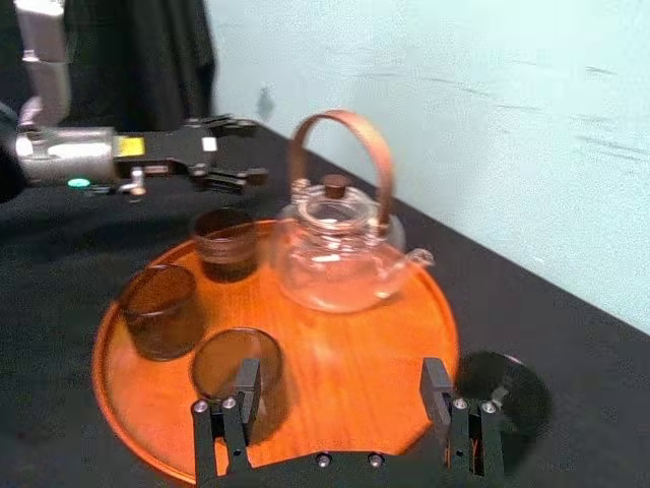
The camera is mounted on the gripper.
- I'd like the distance from the camera to the point at (463, 131). (in cm) Roughly is fine.
= 50
- camera to the point at (84, 240) distance pls
(in cm) Roughly is fine.
= 51
- Is the point at (475, 236) at less than 80 cm from the camera?
= Yes
- Need depth of the point at (87, 279) from the camera. (in cm) Roughly is fine.
= 45
